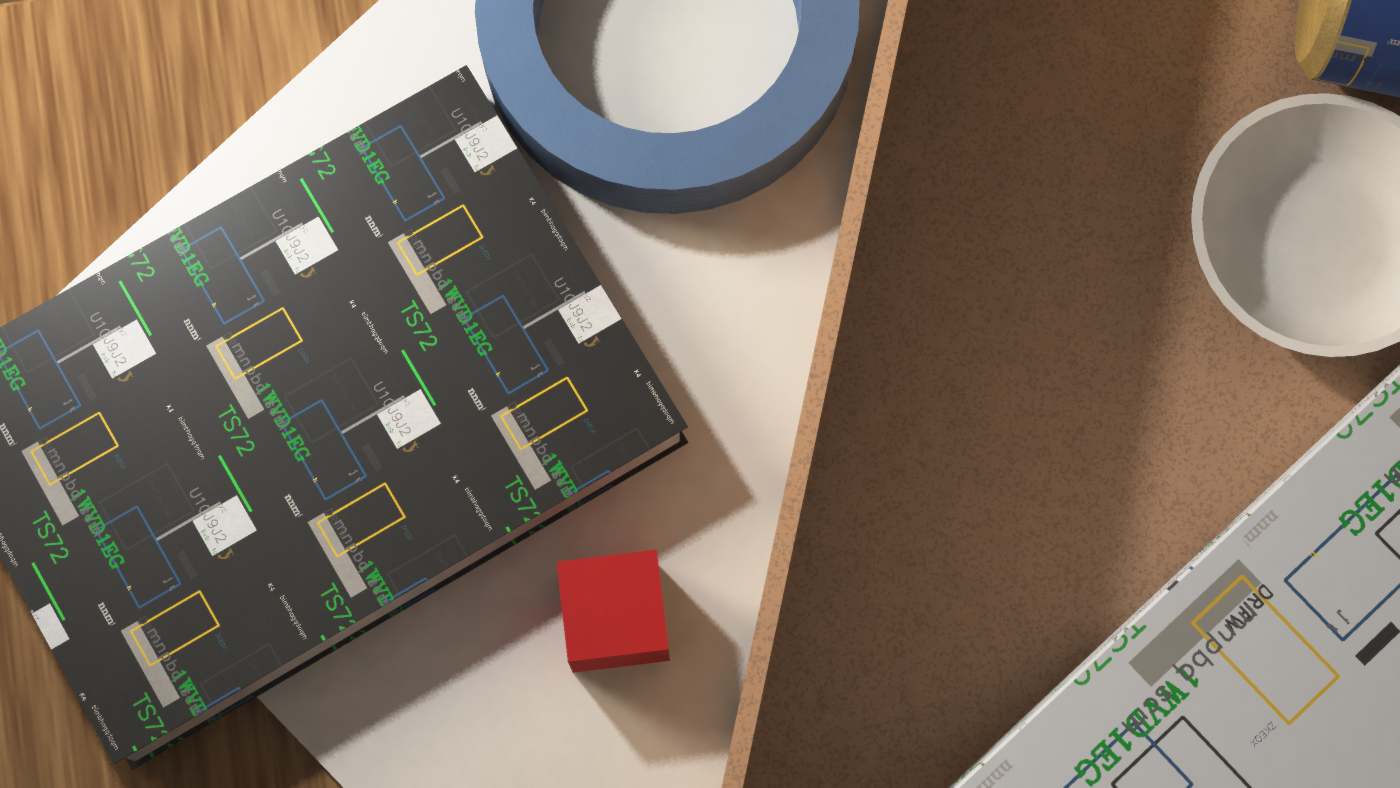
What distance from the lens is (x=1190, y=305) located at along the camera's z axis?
729 mm

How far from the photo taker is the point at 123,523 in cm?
69.6

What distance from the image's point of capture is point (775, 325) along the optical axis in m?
0.731

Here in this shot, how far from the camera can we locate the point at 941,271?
2.400 ft

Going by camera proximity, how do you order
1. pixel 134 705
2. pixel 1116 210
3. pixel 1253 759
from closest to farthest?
pixel 1253 759 → pixel 134 705 → pixel 1116 210

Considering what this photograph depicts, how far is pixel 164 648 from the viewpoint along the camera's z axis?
68.9 centimetres

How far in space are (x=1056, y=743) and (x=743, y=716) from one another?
78mm

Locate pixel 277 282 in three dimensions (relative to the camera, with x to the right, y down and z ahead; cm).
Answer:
(-11.7, -3.1, 71.0)

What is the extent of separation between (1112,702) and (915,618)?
86 millimetres

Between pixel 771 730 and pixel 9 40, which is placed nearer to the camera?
pixel 771 730

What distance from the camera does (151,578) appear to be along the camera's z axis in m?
0.693

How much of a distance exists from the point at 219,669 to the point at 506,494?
3.53 inches

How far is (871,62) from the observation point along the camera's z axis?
748 mm

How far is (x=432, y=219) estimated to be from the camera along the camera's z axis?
714mm

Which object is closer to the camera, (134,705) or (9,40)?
(134,705)

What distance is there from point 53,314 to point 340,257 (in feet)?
0.263

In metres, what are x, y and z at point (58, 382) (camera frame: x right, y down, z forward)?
(-0.176, -0.003, 0.704)
